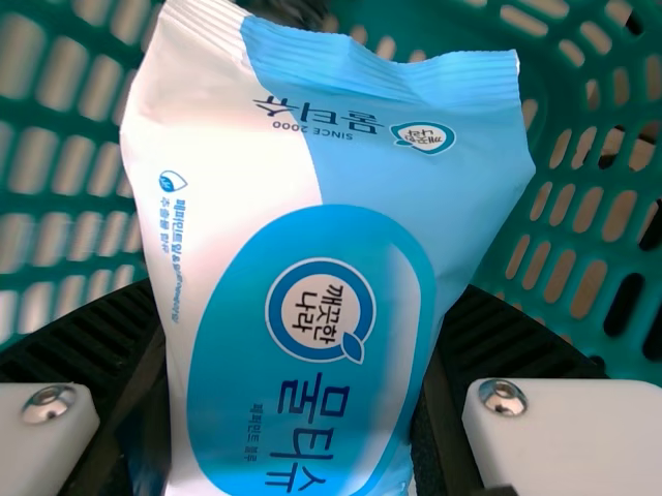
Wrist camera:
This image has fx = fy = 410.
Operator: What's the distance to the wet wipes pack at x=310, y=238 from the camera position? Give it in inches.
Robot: 3.0 inches
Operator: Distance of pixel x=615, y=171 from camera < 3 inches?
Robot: no
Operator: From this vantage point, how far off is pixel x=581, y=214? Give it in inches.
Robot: 7.2 inches
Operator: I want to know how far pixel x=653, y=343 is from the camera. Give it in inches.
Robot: 5.1 inches
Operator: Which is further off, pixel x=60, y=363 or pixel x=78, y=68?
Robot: pixel x=78, y=68
